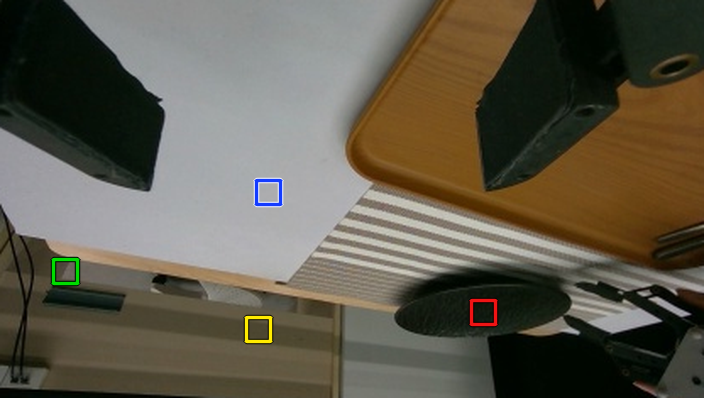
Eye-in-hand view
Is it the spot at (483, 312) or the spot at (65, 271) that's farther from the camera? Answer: the spot at (65, 271)
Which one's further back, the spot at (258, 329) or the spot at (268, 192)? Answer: the spot at (258, 329)
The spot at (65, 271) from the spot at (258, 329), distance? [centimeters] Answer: 68.8 centimetres
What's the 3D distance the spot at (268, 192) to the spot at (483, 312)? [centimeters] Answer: 34.7 centimetres
